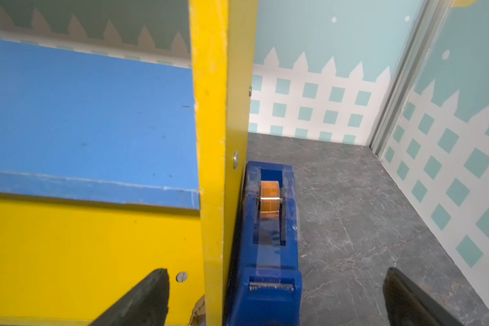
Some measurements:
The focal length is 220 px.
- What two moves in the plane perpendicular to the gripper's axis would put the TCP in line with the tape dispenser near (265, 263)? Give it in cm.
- 0.9 cm left; 5.9 cm down
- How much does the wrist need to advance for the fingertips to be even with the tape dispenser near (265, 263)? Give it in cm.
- Around 6.1 cm
